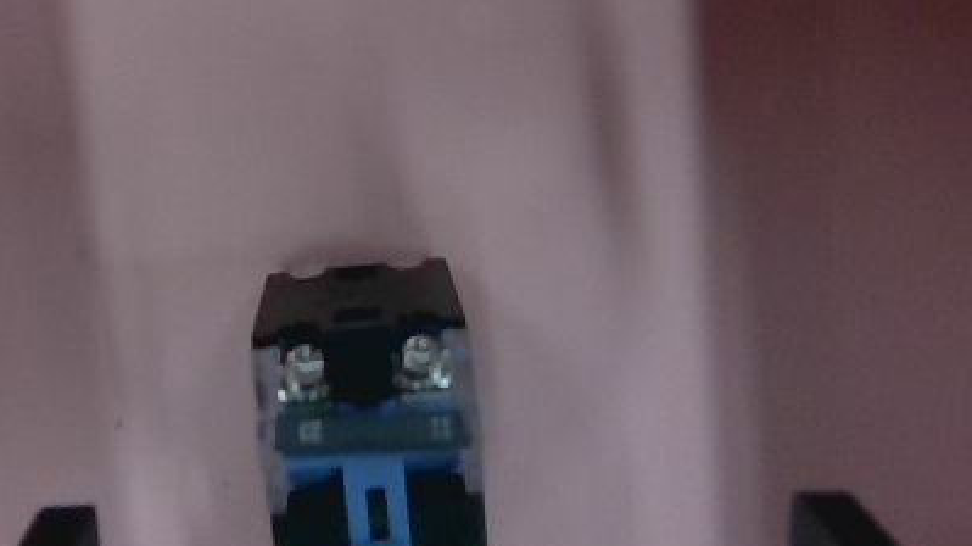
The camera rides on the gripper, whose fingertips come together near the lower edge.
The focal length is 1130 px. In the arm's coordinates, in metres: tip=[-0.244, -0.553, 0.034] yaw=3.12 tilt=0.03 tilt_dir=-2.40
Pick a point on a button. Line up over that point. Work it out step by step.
Button: at (361, 469)
Going straight down, the gripper lands at: (437, 526)
Error right in the picture ≈ -0.011 m
Error up in the picture ≈ 0.011 m
Picture right, in the arm's axes = (cos(yaw), sin(yaw)) = (cos(3.12), sin(3.12)) = (-1.000, 0.022)
Picture up, in the arm's axes = (-sin(yaw), cos(yaw)) = (-0.022, -1.000)
Move = error right × picture right + error up × picture up = -0.011 × (-1.000, 0.022) + 0.011 × (-0.022, -1.000) = (0.011, -0.011) m
New position = tip + move = (-0.244, -0.553) + (0.011, -0.011) = (-0.233, -0.564) m
Distance to move = √(0.011² + (-0.011)²) = 0.016 m
Lined up to begin with (within 0.02 m)? 0.016 < 0.02, so yes
